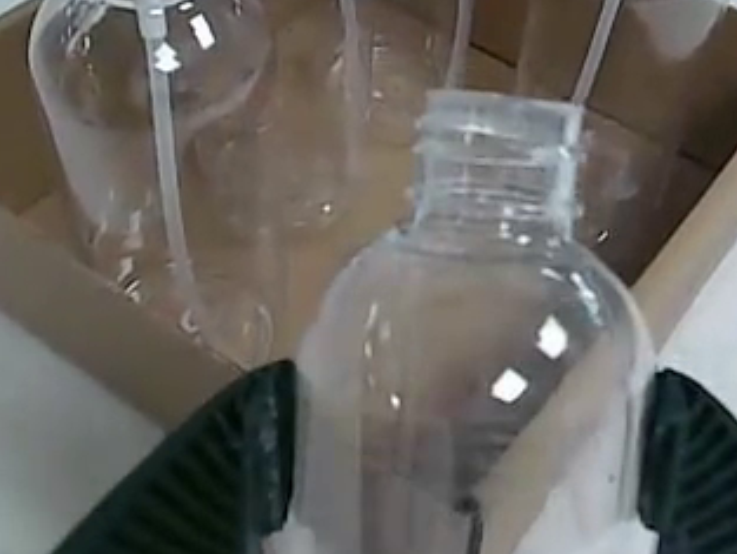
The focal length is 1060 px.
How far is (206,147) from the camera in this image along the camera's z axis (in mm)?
192

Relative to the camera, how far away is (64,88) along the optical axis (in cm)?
17.8

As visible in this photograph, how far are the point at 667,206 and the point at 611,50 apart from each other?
70 mm

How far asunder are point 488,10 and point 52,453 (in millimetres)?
169

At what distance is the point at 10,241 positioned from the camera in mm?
225

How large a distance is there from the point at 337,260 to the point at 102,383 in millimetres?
63

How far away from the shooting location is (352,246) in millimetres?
274

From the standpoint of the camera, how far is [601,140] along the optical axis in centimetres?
23.7

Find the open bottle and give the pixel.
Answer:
(467, 354)

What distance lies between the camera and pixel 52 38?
6.97 inches

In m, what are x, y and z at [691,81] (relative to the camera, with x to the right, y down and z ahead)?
(0.071, -0.043, 0.226)

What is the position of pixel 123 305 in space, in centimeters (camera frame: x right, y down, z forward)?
(-4.6, 0.5, 21.0)

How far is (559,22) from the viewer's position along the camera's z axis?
22.2cm

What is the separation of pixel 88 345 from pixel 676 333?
0.14 meters

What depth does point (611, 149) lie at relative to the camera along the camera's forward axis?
0.24 m
